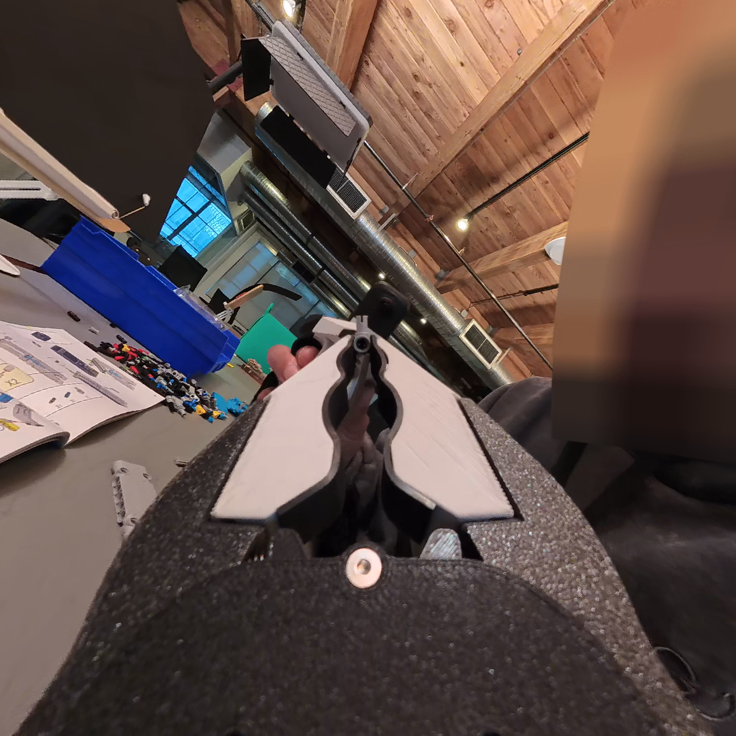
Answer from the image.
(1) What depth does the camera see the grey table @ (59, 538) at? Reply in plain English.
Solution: 0.15 meters, roughly.
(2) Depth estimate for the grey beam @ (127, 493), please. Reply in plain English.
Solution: 0.20 meters from the camera.
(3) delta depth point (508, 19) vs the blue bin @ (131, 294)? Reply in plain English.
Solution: Just about 1.50 meters.
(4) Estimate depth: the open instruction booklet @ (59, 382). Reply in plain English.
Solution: Around 0.24 meters.
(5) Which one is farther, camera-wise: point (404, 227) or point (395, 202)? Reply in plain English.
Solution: The more distant is point (404, 227).
